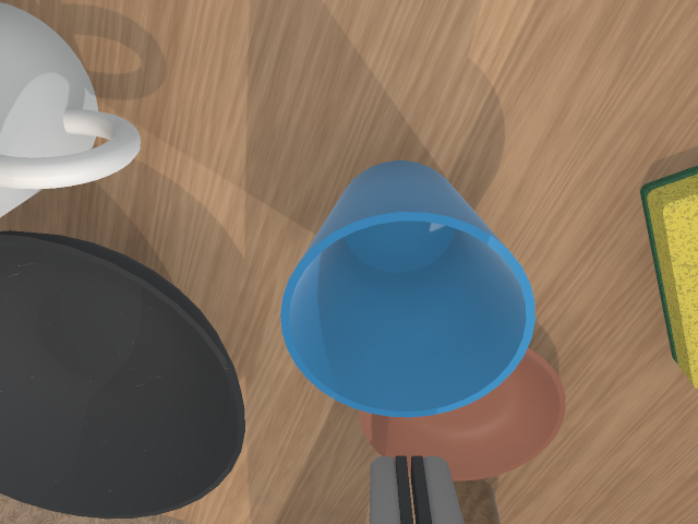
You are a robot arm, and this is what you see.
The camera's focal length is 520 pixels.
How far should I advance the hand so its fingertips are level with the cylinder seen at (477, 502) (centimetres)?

13.5 centimetres forward.

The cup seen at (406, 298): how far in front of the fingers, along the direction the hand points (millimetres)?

About 128 millimetres along the axis.

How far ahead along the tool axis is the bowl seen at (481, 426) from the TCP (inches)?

That'd be 5.8 inches.

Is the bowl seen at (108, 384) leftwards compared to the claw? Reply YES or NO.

YES

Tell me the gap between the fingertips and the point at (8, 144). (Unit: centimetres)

That's about 16.4 centimetres.

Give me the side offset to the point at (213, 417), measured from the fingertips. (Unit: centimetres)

It comes to 9.0 centimetres left.

